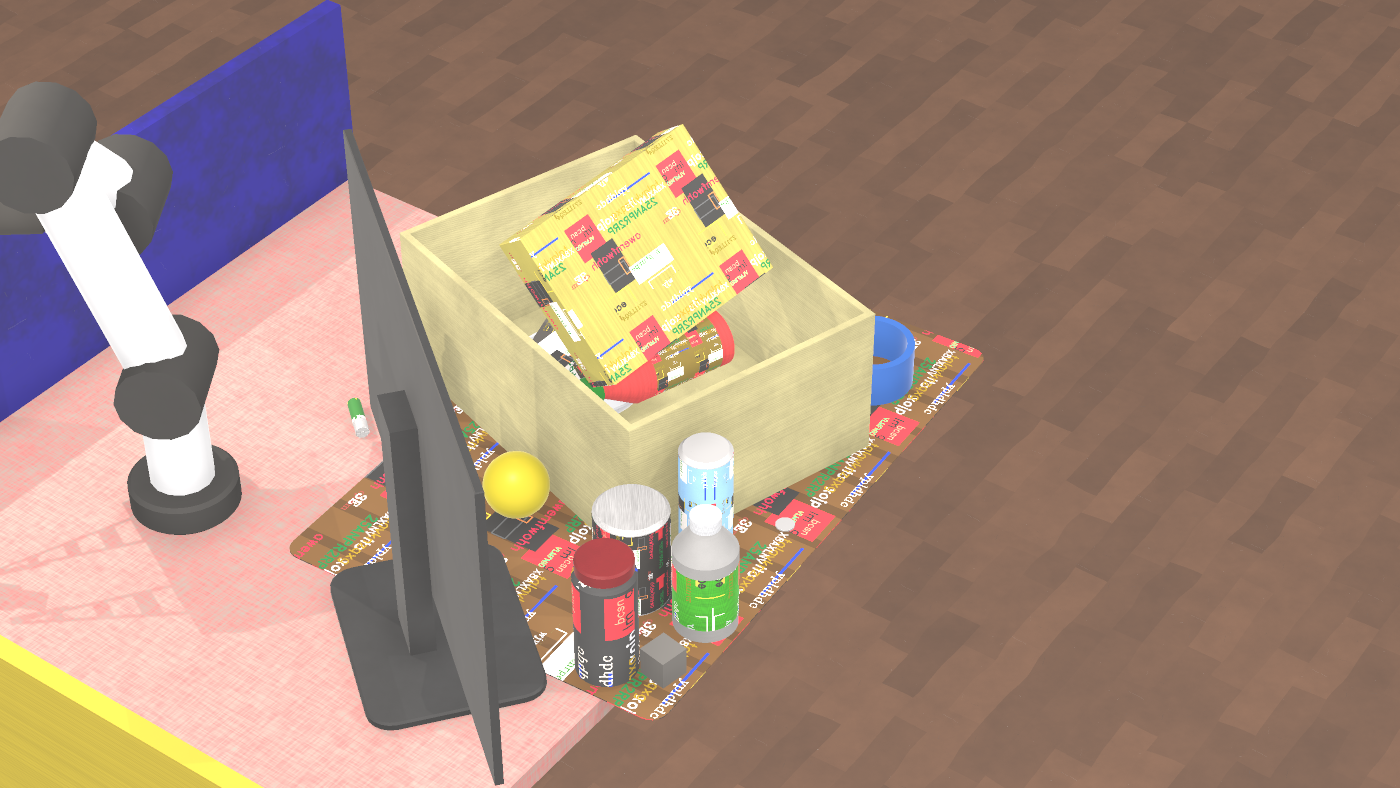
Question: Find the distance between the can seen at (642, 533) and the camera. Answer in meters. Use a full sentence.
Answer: The distance from the camera to the can seen at (642, 533) comes out to 2.51 meters.

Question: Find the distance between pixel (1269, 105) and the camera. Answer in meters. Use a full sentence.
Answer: The distance from the camera to pixel (1269, 105) comes out to 4.40 meters.

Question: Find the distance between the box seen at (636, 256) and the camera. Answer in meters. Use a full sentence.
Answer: The distance from the camera to the box seen at (636, 256) comes out to 2.66 meters.

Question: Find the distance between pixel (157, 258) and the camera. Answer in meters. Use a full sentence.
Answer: The distance from the camera to pixel (157, 258) comes out to 2.92 meters.

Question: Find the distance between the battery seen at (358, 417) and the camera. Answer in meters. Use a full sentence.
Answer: The distance from the camera to the battery seen at (358, 417) comes out to 2.79 meters.

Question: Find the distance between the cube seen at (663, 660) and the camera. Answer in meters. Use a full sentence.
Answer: The distance from the camera to the cube seen at (663, 660) comes out to 2.49 meters.

